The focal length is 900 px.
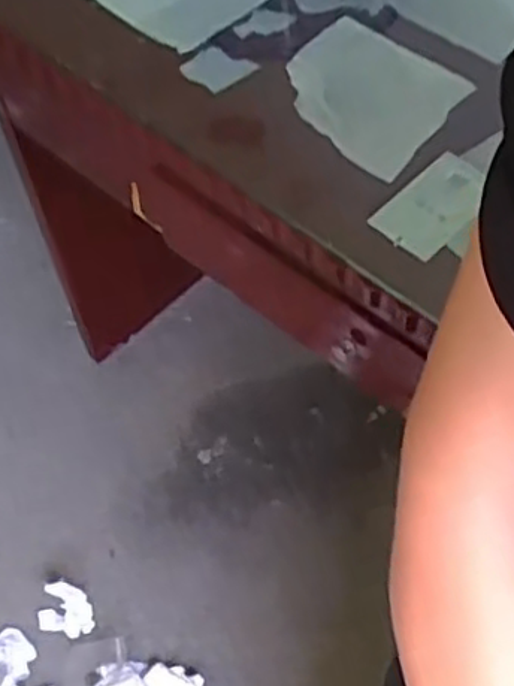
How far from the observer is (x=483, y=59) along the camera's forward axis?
962 millimetres

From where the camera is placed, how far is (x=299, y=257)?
2.837ft

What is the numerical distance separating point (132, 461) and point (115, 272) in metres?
0.331

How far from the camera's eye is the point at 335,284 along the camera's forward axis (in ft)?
2.799

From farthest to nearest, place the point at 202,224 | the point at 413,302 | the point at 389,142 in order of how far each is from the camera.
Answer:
1. the point at 202,224
2. the point at 389,142
3. the point at 413,302

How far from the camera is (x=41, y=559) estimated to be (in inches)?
57.18

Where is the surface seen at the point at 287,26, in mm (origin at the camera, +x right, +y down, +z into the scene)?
(35, -337, 998)

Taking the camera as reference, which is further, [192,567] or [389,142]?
[192,567]

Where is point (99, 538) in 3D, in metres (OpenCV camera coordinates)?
(-0.256, 0.322, 1.479)

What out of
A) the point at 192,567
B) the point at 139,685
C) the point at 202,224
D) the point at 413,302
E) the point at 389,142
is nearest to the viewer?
the point at 413,302

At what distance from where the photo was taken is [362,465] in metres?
1.466

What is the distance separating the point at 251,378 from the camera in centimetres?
164.2

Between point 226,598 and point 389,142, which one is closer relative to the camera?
point 389,142

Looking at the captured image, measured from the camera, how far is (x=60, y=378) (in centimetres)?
165.9

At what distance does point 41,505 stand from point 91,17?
81.6 centimetres

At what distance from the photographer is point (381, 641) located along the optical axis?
1.312 m

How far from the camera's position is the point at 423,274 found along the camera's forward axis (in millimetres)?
793

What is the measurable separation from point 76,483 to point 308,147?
0.882 metres

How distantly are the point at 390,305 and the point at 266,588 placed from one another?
740 millimetres

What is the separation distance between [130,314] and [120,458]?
295 mm

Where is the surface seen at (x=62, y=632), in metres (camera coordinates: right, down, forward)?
(-0.295, 0.442, 1.368)

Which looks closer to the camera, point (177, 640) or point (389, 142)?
point (389, 142)

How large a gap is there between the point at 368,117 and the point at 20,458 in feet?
3.113
